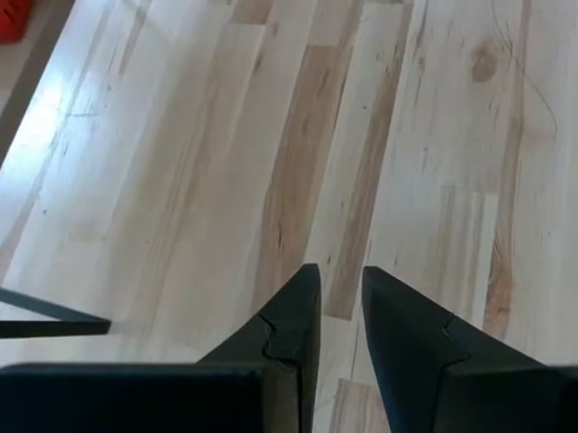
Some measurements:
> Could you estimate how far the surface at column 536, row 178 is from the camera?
10.9 inches.
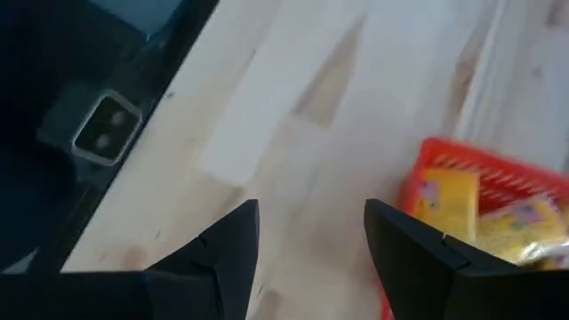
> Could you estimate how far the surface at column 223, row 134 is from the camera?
8.8 inches.
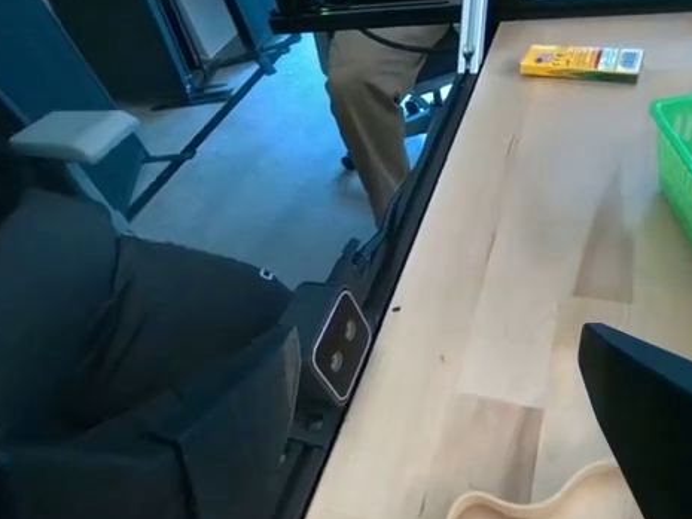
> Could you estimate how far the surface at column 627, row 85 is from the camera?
14.4 inches.
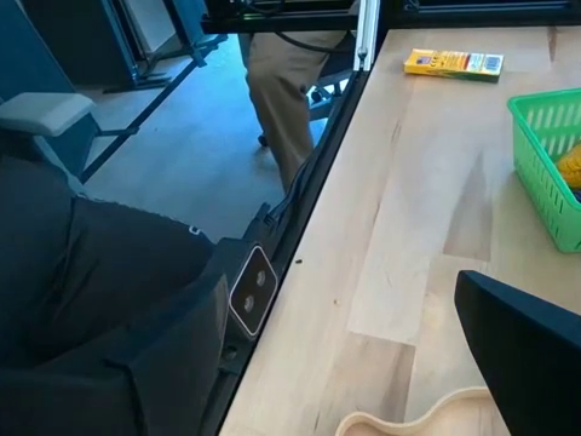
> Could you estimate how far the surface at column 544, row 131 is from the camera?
11.0 inches.
